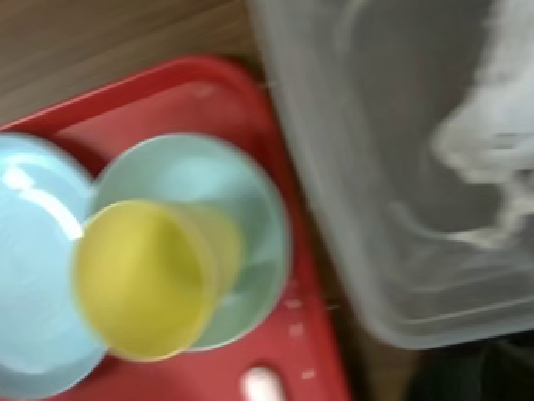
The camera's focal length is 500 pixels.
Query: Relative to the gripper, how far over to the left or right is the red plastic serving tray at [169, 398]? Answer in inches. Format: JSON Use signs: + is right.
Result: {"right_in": -1.8}
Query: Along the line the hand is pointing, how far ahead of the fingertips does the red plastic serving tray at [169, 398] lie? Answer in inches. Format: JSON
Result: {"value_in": 6.8}
